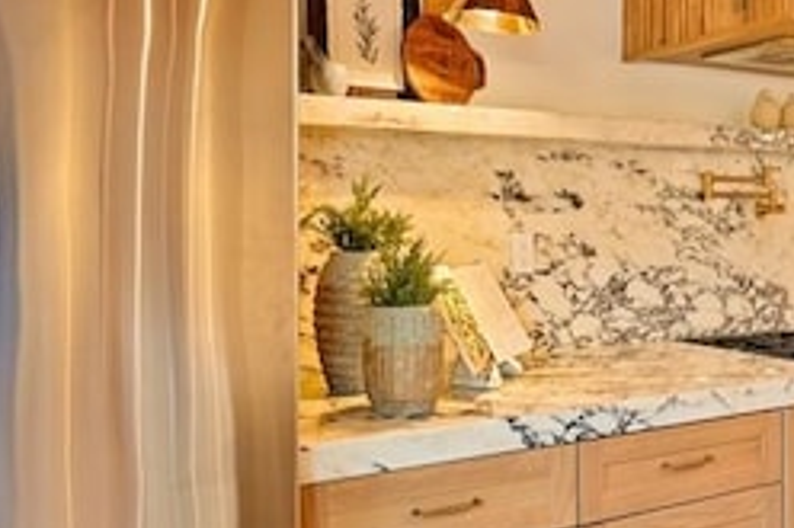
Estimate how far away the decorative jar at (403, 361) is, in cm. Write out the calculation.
Edges: (403, 306), (403, 419)
Actual size ≈ 21.1 cm
Size in the image = 419 − 306 = 113 px
Focal length ≈ 870 px
Depth = focal length × actual size ÷ size in the image = 870 × 21.1 ÷ 113 = 162.5 cm
